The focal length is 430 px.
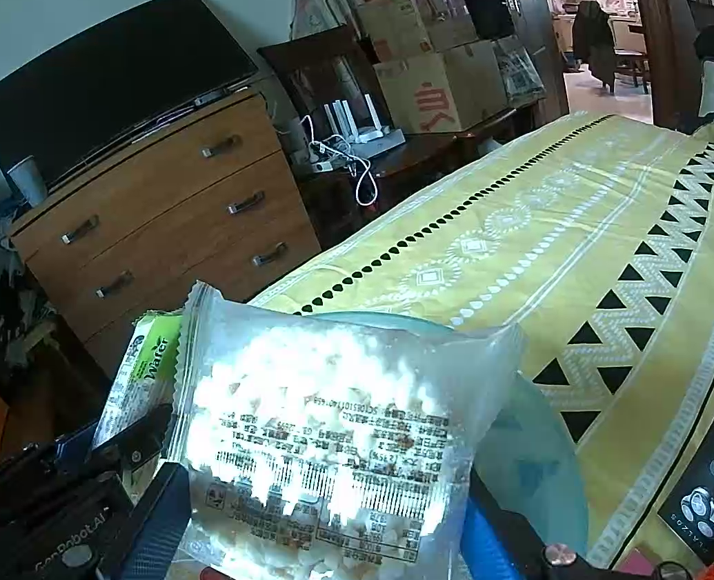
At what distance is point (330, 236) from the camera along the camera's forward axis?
1464mm

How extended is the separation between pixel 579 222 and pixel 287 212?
861 millimetres

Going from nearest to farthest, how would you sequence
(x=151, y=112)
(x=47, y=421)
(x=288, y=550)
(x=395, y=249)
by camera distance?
(x=288, y=550)
(x=395, y=249)
(x=47, y=421)
(x=151, y=112)

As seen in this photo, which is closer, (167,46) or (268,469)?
(268,469)

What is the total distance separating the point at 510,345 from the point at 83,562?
0.380 feet

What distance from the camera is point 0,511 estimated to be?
0.099 m

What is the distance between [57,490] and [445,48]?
1.730 meters

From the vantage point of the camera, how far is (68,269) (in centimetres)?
90.1

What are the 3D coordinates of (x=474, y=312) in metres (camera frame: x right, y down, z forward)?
(0.143, 0.024, 0.500)

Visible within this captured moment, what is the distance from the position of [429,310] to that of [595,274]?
9.21 inches

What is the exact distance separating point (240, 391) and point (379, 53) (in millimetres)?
1766

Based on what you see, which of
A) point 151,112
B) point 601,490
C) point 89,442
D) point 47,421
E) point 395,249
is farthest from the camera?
point 151,112

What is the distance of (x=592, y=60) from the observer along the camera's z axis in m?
3.206

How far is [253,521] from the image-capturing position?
9.9cm

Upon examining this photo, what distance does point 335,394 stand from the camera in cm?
10.7

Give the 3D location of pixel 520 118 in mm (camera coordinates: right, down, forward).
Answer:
(758, -813, 1751)

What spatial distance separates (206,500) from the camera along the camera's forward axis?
0.339 ft

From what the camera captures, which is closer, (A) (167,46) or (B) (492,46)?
(A) (167,46)

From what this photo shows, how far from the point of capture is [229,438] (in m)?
0.109

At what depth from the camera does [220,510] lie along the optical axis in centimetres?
10.2

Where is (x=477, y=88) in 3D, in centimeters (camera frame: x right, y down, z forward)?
(48.3, -81.4, 150.7)

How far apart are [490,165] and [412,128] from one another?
0.848m
